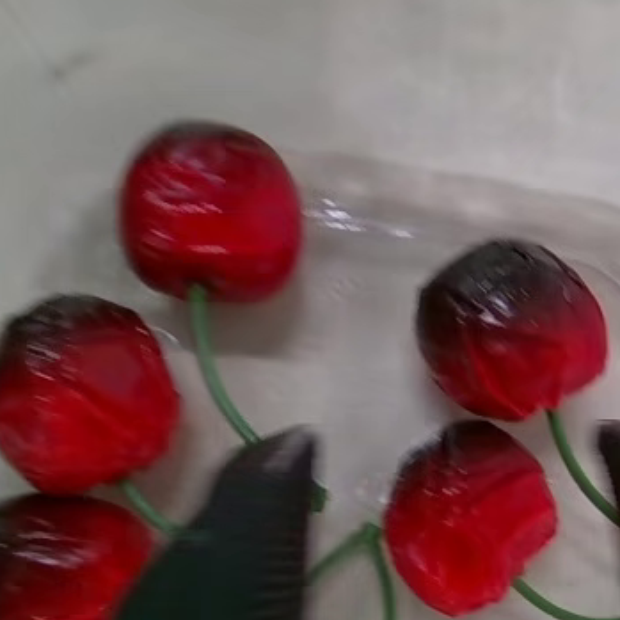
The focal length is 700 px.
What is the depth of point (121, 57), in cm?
12.9
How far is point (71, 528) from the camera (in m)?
0.106
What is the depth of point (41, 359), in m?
0.103
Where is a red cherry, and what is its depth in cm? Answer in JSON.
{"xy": [82, 413], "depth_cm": 10.4}
